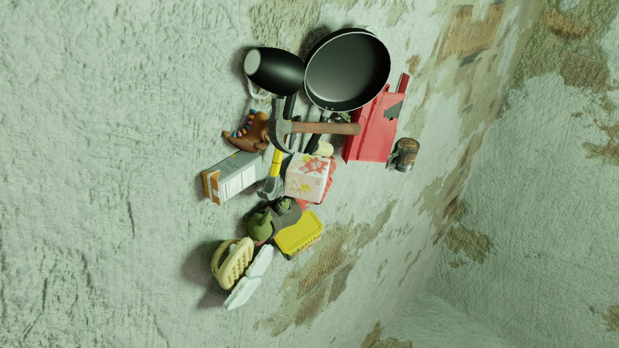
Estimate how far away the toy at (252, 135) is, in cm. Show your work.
Edges: (224, 138), (266, 114)
Physical size ≈ 10.0 cm
Size in the image = √((266 − 224)² + (138 − 114)²) = 48 px
Focal length ≈ 440 px
Depth = focal length × physical size / size in the image = 440 × 10.0 / 48 = 91.7 cm
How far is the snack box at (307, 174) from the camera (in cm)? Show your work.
Edges: (311, 155), (301, 199)
Physical size ≈ 11.3 cm
Size in the image = √((311 − 301)² + (199 − 155)²) = 45 px
Depth = focal length × physical size / size in the image = 440 × 11.3 / 45 = 110.5 cm
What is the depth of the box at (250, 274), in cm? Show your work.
Edges: (273, 246), (229, 310)
Physical size ≈ 20.5 cm
Size in the image = √((273 − 229)² + (310 − 246)²) = 78 px
Depth = focal length × physical size / size in the image = 440 × 20.5 / 78 = 115.6 cm
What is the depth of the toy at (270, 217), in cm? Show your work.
Edges: (248, 235), (298, 204)
Physical size ≈ 14.7 cm
Size in the image = √((298 − 248)² + (235 − 204)²) = 59 px
Depth = focal length × physical size / size in the image = 440 × 14.7 / 59 = 109.6 cm
